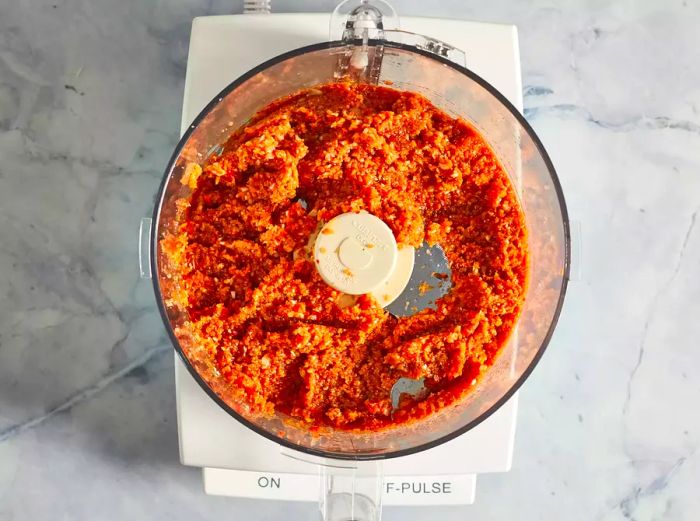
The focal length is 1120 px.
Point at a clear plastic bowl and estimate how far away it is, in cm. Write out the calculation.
Location: (511, 155)
Edges: (301, 50), (487, 416)
Apparent span = sqrt((487 - 301)^2 + (416 - 50)^2) = 411 px
True span: about 20.7 cm
Depth = focal length * true span / apparent span = 1120 * 20.7 / 411 = 56.4 cm
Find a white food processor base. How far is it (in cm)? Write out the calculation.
Location: (211, 422)
Edges: (315, 498), (323, 14)
Apparent span = sqrt((323 - 315)^2 + (498 - 14)^2) = 484 px
True span: about 25.4 cm
Depth = focal length * true span / apparent span = 1120 * 25.4 / 484 = 58.8 cm
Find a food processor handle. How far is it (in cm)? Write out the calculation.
Location: (351, 492)
Edges: (319, 500), (383, 484)
Apparent span = sqrt((383 - 319)^2 + (500 - 484)^2) = 66 px
True span: about 3.3 cm
Depth = focal length * true span / apparent span = 1120 * 3.3 / 66 = 56.0 cm
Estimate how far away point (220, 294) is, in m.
0.565
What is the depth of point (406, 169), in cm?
56.6
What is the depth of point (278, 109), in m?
0.573
